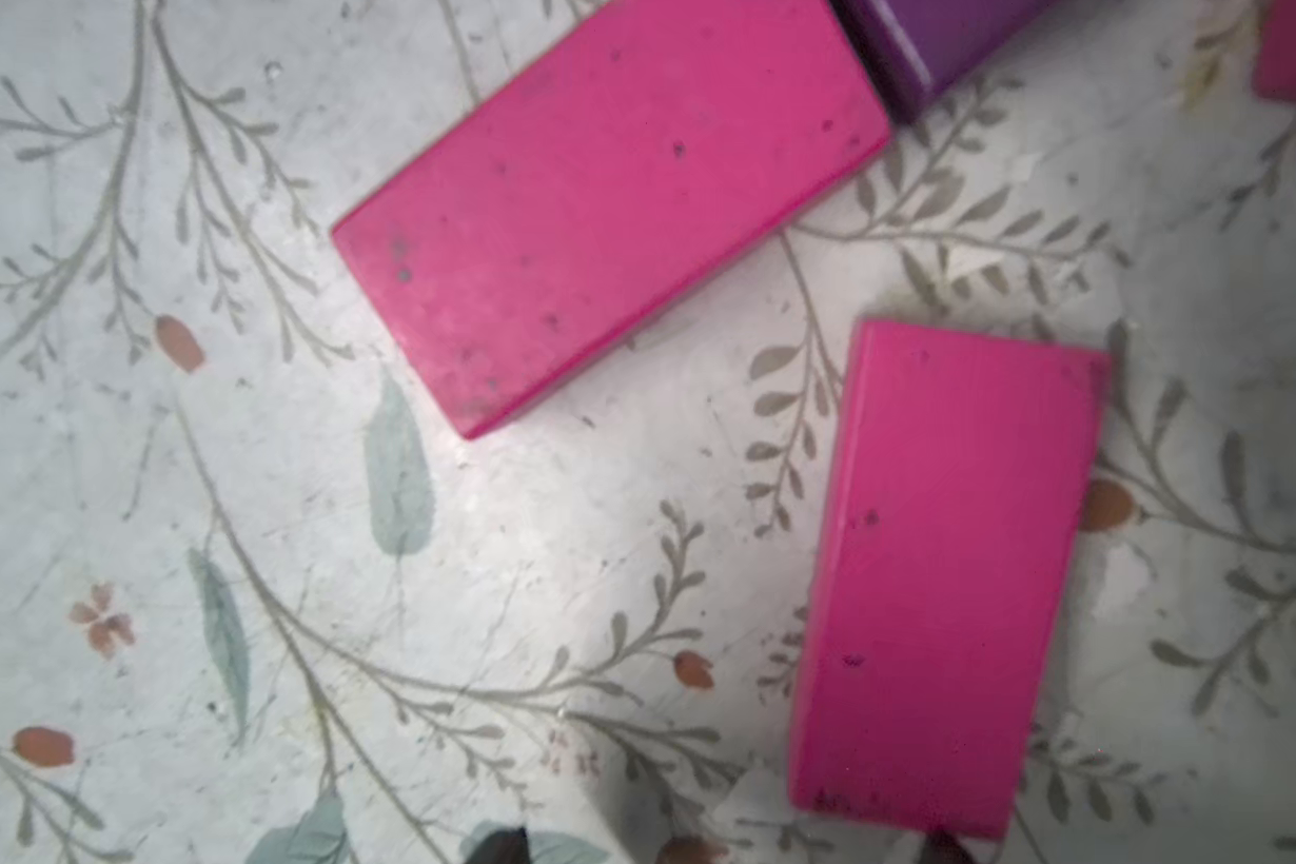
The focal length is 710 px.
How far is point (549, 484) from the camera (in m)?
0.103
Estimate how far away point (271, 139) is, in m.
0.096
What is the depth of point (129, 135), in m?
0.097
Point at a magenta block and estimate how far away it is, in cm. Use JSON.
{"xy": [972, 418], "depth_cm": 8.1}
